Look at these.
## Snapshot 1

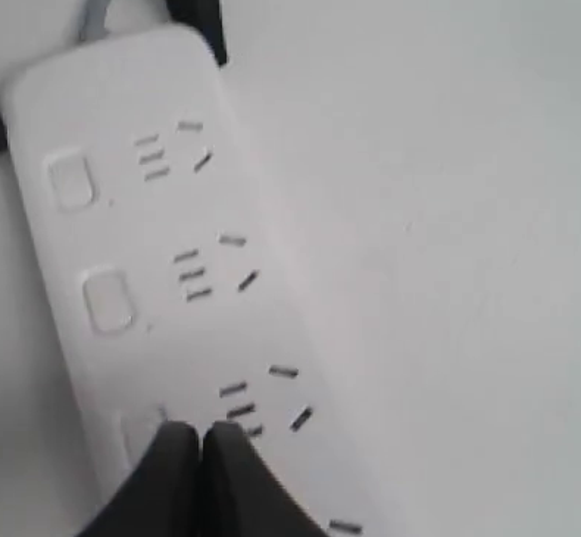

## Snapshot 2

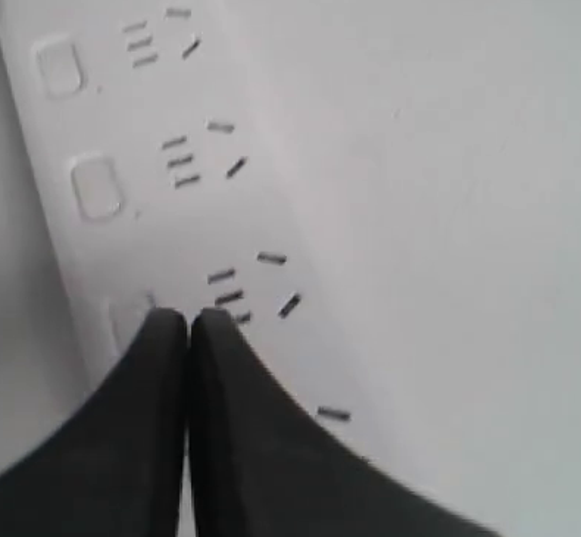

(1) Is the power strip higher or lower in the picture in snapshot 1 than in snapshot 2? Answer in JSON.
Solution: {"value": "lower"}
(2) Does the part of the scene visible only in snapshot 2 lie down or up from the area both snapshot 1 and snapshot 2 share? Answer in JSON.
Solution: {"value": "down"}
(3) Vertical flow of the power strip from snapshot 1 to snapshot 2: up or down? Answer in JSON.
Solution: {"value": "up"}
